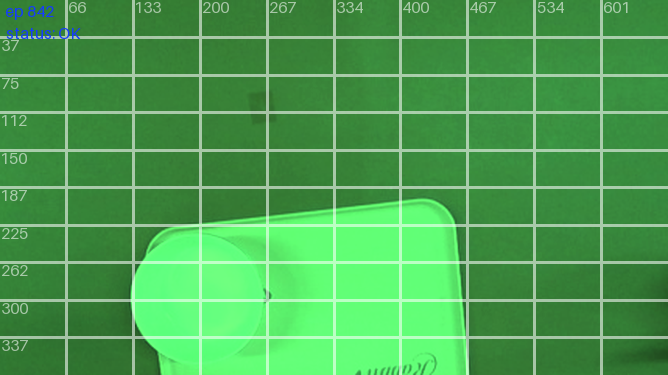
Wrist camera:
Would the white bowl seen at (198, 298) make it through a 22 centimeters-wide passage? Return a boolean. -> true
